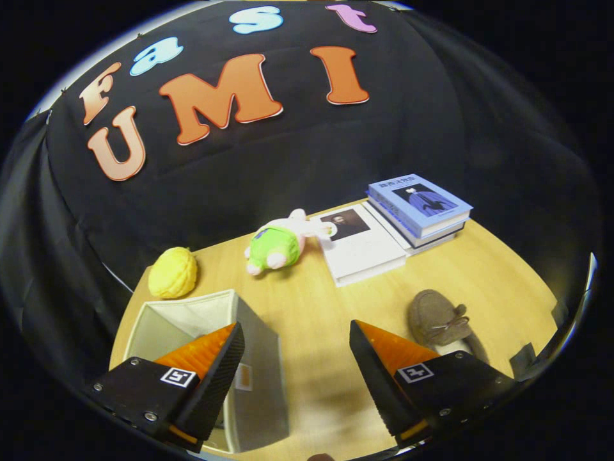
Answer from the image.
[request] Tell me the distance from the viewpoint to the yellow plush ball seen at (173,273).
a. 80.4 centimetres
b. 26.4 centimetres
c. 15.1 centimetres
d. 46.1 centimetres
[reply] d. 46.1 centimetres
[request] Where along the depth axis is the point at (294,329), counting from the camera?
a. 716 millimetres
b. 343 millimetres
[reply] b. 343 millimetres
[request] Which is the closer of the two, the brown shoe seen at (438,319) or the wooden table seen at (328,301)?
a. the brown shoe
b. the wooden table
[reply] a. the brown shoe
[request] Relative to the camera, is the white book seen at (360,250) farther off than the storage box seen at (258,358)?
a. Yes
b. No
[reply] a. Yes
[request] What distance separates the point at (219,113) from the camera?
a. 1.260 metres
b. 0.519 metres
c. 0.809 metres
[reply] b. 0.519 metres
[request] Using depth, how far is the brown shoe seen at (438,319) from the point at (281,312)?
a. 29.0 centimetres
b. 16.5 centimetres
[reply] a. 29.0 centimetres
